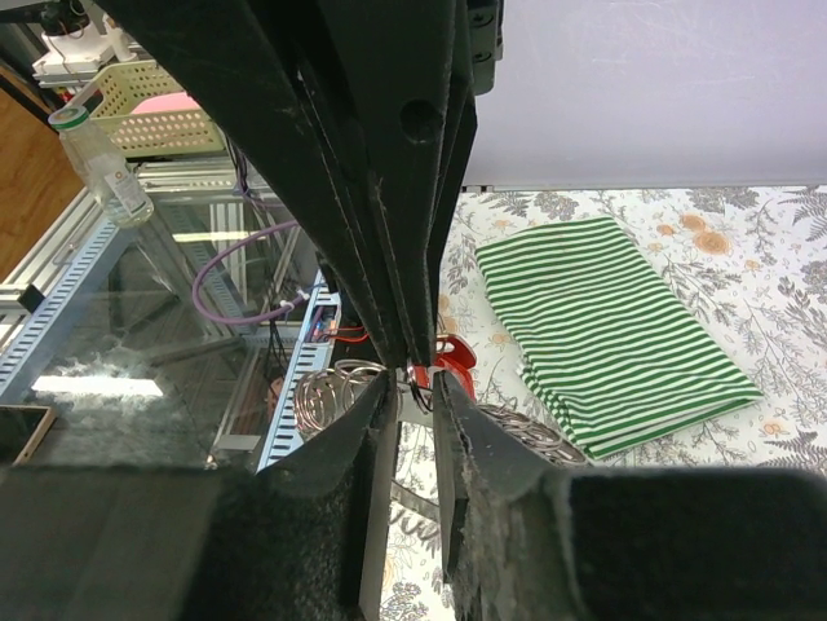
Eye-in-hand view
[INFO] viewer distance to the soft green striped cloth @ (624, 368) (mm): 506
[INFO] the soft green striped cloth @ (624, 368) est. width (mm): 273
